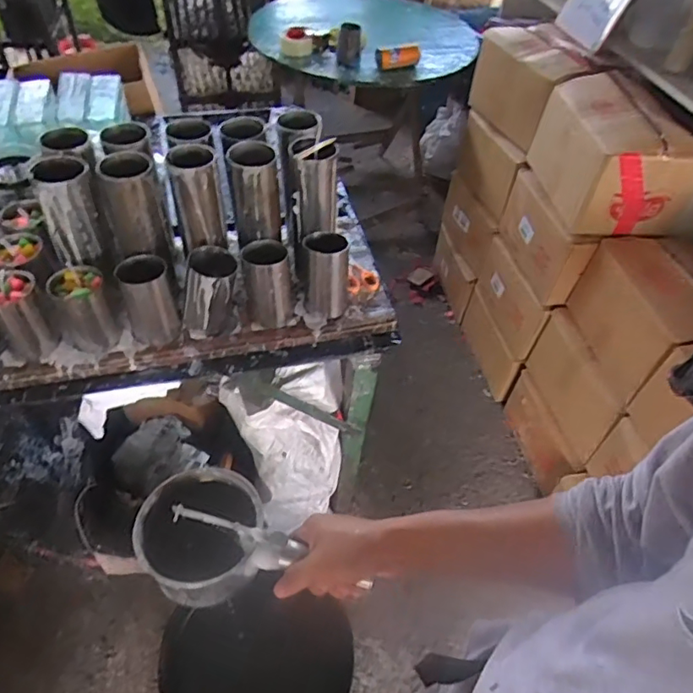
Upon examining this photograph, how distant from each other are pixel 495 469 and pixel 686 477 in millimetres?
1298

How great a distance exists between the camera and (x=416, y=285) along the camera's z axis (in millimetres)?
2023

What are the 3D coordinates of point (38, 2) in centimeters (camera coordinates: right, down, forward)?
(-128.7, -143.9, 225.9)

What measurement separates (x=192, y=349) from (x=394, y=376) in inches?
38.99

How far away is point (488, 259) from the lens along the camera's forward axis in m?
1.722

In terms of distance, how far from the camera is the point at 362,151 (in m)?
2.533

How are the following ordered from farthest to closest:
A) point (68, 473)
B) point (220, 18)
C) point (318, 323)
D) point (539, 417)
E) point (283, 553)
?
point (220, 18), point (539, 417), point (68, 473), point (318, 323), point (283, 553)

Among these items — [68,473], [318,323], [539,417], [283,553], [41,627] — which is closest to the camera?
[283,553]

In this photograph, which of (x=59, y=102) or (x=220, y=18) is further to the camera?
(x=220, y=18)

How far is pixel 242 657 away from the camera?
95.8 centimetres

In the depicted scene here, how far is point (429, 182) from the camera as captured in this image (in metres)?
2.386

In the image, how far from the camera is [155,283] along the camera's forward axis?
0.783m

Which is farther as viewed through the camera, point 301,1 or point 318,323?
point 301,1

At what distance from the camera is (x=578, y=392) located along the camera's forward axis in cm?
134.1

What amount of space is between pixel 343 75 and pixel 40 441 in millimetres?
1378

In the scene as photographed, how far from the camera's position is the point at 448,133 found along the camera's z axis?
7.961ft

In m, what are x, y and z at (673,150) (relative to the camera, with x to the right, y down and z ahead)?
(0.737, -0.442, 1.216)

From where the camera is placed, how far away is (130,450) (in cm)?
120.5

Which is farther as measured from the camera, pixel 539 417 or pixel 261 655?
pixel 539 417

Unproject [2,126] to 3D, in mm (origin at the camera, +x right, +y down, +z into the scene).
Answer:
(-694, -444, 1089)

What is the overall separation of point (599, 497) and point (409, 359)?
1353 mm

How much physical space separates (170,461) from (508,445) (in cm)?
99.2

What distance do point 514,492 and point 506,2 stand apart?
185.5 centimetres
